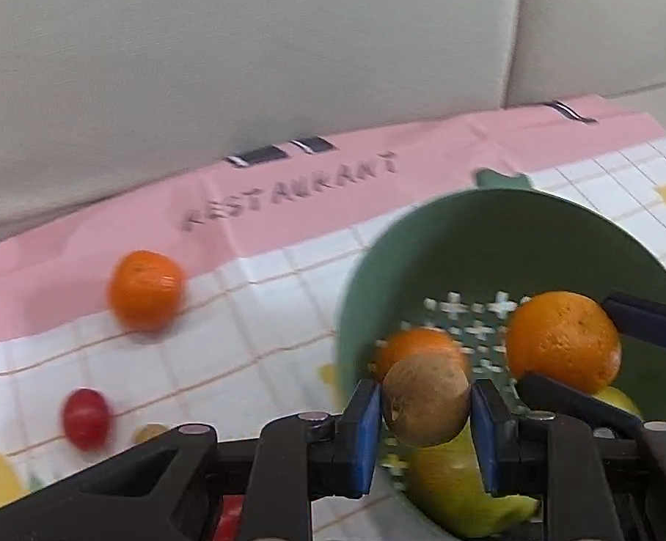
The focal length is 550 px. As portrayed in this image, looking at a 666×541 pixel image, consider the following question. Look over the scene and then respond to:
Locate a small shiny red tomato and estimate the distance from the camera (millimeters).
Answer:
(85, 418), 256 millimeters

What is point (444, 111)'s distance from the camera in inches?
19.69

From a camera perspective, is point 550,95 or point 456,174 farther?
point 550,95

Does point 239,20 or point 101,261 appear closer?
point 101,261

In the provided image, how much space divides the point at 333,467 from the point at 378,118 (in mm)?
412

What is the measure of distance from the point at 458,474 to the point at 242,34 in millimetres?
336

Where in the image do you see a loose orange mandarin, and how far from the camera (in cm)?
[147, 289], 29.4 cm

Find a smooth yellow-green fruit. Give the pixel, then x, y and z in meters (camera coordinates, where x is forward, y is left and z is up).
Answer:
(466, 490), at (0.216, -0.054, -0.094)

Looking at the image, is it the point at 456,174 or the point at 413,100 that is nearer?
the point at 456,174

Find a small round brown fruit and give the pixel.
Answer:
[425,400]

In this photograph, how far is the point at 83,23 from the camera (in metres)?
0.33

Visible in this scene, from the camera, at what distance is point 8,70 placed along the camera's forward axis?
0.32 metres

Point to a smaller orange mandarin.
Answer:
[411,347]

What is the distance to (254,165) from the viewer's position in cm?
40.6

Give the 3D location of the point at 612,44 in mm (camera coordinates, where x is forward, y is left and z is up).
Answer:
(540, -317, 269)

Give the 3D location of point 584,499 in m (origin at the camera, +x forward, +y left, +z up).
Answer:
(0.067, -0.035, -0.033)

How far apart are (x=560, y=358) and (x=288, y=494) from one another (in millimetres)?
125

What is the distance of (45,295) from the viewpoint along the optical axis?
321 mm

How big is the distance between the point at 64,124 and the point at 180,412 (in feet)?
0.75

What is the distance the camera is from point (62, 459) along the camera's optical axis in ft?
0.85

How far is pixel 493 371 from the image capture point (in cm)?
30.8

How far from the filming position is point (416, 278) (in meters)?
0.30
